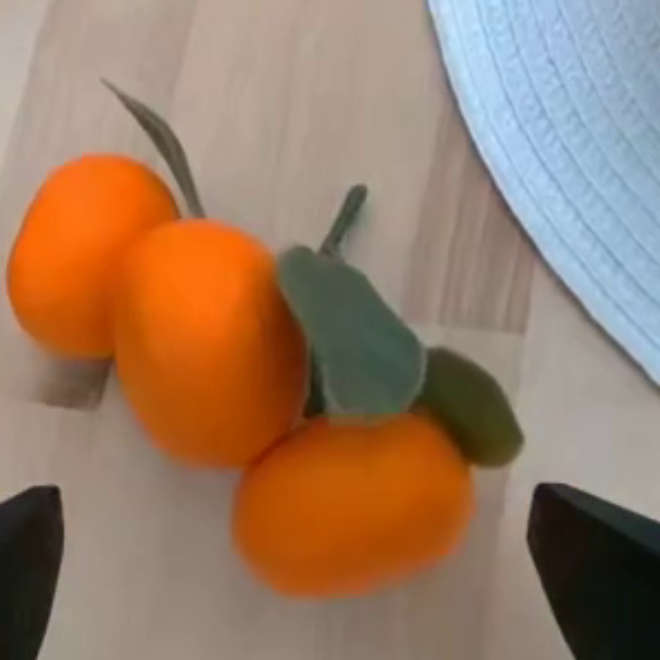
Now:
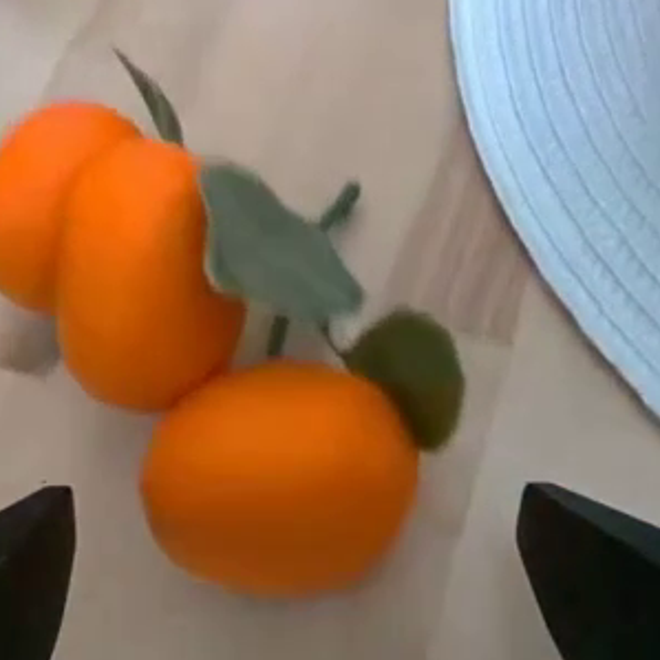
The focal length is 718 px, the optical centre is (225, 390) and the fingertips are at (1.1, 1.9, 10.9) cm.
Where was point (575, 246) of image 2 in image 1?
[574, 230]
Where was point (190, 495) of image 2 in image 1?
[290, 550]
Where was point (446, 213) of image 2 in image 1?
[450, 203]
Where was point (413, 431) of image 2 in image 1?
[464, 452]
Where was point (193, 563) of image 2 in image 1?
[292, 597]
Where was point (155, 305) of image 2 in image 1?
[235, 386]
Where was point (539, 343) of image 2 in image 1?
[550, 325]
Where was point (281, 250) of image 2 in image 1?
[352, 324]
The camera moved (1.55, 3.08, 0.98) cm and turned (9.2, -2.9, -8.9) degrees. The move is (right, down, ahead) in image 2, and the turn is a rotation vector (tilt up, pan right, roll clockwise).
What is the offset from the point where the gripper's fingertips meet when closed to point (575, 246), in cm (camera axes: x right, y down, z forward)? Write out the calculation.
Same point in image 1: (574, 230)
Lens distortion: small
Without the rotation = (574, 230) rotated by (-9.2, 2.9, 8.9) degrees = (626, 404)
Parallax in y = 404 - 246 = 158 px
Pixels from centre = 404 - 390 = 14 px
Depth = (focal length × move down - pixels from centre × move ahead) / parallax = (718 × 3.08 - 14 × 0.98) / 158 = (2211.44 - 13.72) / 158 = 2197.72 / 158 = 13.9 cm
Right of the camera = (x - centre x) × depth / focal length = (575 - 225) × 13.9 / 718 = 6.8 cm
Down from the camera = (y - centre y) × depth / focal length = (246 - 390) × 13.9 / 718 = -2.8 cm
Offset = (right, down, depth) - fingertips = (6.8, -2.8, 13.9) - (1.1, 1.9, 10.9) = (5.7, -4.7, 3.0) cm
Between the fingers? no
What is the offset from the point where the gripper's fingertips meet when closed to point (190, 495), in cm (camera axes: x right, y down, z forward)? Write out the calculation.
Same point in image 1: (290, 550)
Lens distortion: small
Without the rotation = (290, 550) rotated by (-9.2, 2.9, 8.9) degrees = (295, 689)
Parallax in y = 689 - 495 = 194 px
Pixels from centre = 689 - 390 = 299 px
Depth = (focal length × move down - pixels from centre × move ahead) / parallax = (718 × 3.08 - 299 × 0.98) / 194 = (2211.44 - 293.02) / 194 = 1918.42 / 194 = 9.9 cm
Right of the camera = (x - centre x) × depth / focal length = (190 - 225) × 9.9 / 718 = -0.5 cm
Down from the camera = (y - centre y) × depth / focal length = (495 - 390) × 9.9 / 718 = 1.4 cm
Offset = (right, down, depth) - fingertips = (-0.5, 1.4, 9.9) - (1.1, 1.9, 10.9) = (-1.6, -0.5, -1.0) cm
Between the fingers? yes
